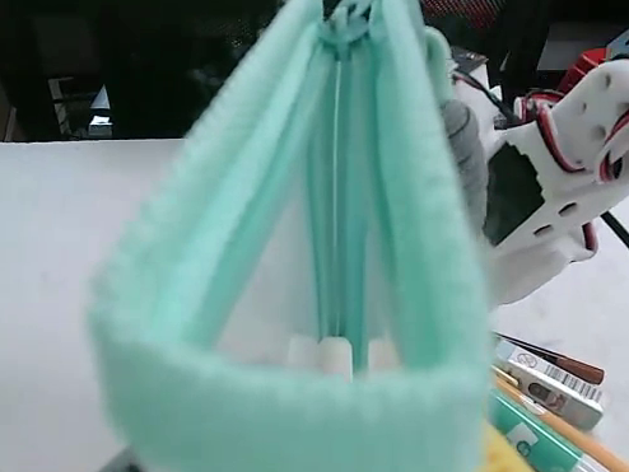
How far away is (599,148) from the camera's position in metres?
0.182

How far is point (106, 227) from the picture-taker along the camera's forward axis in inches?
14.59

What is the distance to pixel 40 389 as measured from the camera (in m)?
0.272

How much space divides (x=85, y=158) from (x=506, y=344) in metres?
0.322

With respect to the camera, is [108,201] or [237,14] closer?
[108,201]

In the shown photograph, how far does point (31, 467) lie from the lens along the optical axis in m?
0.241

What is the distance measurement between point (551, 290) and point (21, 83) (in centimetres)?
134.1

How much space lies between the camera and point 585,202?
0.652 feet

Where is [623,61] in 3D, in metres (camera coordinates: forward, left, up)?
(0.176, -0.092, 0.052)

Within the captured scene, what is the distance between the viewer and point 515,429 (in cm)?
26.2

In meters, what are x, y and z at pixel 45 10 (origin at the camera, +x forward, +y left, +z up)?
(1.296, 0.598, 0.499)

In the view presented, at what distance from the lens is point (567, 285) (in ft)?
1.197

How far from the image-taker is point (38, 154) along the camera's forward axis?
0.431m

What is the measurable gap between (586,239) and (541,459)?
0.102 metres

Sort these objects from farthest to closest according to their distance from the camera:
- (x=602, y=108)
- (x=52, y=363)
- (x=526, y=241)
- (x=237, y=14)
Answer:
(x=237, y=14)
(x=52, y=363)
(x=526, y=241)
(x=602, y=108)

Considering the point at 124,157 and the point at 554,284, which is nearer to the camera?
the point at 554,284

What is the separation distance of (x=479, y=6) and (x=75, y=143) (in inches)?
16.05

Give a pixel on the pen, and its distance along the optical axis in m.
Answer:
[558, 363], 0.309 m
